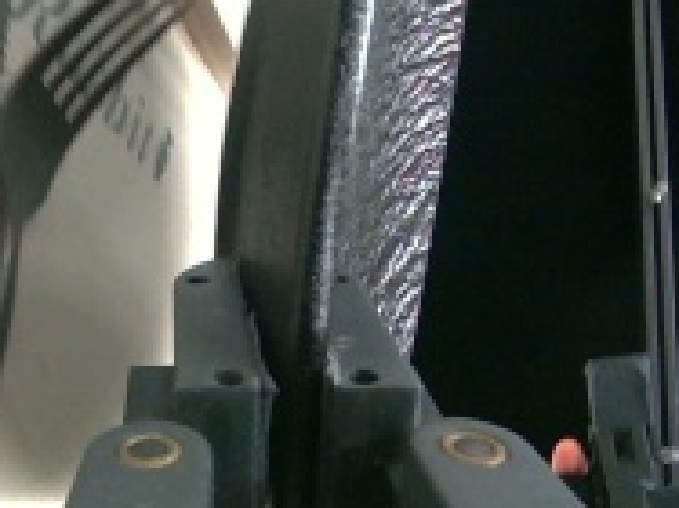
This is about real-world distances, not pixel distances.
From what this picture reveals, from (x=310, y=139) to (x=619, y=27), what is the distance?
45.42 inches

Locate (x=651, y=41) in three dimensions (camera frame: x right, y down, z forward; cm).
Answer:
(40.0, -27.8, 112.5)

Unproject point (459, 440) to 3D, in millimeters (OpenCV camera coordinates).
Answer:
(11, 18, 78)

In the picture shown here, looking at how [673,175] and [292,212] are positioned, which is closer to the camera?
[292,212]

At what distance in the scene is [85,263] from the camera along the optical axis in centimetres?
18.2

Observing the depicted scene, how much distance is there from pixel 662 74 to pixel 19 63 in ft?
3.598

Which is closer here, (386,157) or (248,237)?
(248,237)

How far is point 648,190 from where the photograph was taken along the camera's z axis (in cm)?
110.0

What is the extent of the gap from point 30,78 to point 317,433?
0.354 feet

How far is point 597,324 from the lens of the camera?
1.082 m

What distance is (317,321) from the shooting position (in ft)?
0.285

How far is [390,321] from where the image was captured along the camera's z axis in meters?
0.232

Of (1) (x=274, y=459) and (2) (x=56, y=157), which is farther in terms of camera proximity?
(2) (x=56, y=157)

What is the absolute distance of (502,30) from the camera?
1.148 metres

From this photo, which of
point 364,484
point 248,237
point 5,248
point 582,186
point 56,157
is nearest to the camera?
point 364,484

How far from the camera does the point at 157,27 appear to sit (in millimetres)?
227

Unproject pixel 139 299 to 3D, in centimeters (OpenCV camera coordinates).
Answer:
(-5.7, 1.3, 21.7)

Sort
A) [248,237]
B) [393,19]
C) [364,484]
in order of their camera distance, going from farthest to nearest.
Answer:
1. [393,19]
2. [248,237]
3. [364,484]

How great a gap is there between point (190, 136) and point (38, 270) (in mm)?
106

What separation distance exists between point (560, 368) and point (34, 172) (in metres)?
0.990

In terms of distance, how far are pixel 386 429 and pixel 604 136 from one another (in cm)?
110.8

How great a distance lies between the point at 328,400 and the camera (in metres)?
0.081

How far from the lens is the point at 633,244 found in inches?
43.38
